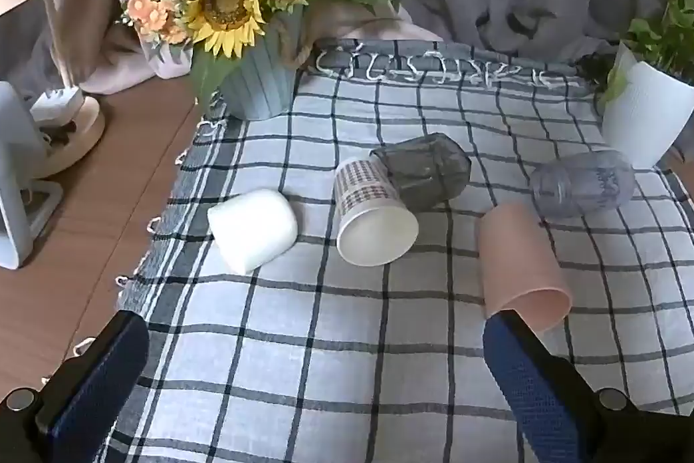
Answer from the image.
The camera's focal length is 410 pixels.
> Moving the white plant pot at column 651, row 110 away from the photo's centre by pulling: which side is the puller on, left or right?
Right
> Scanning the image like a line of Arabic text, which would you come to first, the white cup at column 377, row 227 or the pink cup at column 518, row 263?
The pink cup
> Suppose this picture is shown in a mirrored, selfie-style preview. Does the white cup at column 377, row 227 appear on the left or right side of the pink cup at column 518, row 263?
Right
